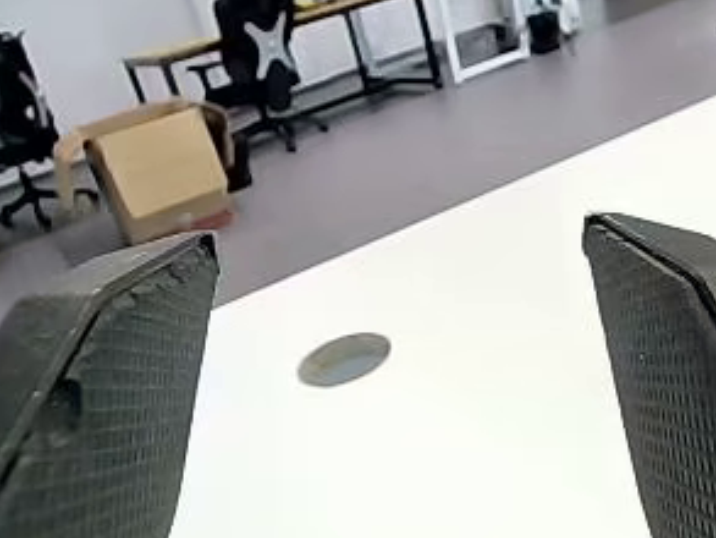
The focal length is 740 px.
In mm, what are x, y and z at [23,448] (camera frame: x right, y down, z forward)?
(-26, 14, 59)

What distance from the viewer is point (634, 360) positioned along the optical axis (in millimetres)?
86

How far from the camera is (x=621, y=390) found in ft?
0.305

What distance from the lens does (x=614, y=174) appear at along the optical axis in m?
0.607

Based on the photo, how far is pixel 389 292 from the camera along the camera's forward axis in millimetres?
513

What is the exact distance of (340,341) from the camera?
466mm

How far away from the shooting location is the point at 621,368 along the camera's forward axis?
92 mm

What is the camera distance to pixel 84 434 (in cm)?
6.6

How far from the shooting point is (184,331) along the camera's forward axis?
0.092 metres

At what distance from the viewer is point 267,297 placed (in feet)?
1.811

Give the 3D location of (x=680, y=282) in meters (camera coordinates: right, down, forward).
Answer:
(0.031, 0.001, 0.071)

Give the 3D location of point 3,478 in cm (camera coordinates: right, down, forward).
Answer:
(-2.7, 1.6, 5.7)
